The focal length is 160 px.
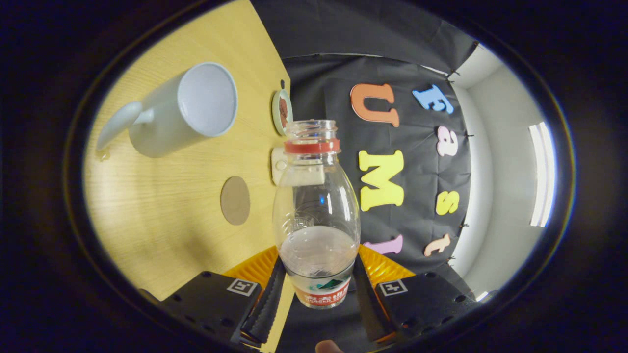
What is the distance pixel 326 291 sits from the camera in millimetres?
103

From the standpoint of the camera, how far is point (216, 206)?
0.736 ft

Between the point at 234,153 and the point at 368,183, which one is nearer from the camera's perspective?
the point at 234,153

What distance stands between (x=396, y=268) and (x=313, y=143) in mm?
107

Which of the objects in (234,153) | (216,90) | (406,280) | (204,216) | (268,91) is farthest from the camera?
(268,91)

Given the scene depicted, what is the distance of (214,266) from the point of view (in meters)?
0.176

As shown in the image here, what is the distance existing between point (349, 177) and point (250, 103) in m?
0.621

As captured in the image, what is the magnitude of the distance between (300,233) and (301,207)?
0.059 feet

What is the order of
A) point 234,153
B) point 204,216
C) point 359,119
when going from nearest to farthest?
point 204,216 → point 234,153 → point 359,119

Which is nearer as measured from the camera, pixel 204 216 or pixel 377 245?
pixel 204 216

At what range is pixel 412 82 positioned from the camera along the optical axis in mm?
822

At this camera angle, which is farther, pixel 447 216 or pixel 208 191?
pixel 447 216

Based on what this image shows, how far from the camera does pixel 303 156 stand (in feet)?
0.286

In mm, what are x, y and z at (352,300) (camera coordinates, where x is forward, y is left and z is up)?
(752, -220, -878)

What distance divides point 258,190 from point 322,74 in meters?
0.892

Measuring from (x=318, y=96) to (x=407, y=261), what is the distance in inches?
53.63

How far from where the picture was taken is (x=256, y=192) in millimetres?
382

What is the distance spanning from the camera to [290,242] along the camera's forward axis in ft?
0.302

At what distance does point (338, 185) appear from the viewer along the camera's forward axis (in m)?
0.092

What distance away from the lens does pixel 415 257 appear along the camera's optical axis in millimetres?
898

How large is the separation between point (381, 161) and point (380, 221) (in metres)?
0.401

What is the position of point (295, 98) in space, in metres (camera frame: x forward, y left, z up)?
(0.776, 0.128, 0.537)

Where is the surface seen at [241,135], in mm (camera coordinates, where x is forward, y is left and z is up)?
(329, 179, 127)
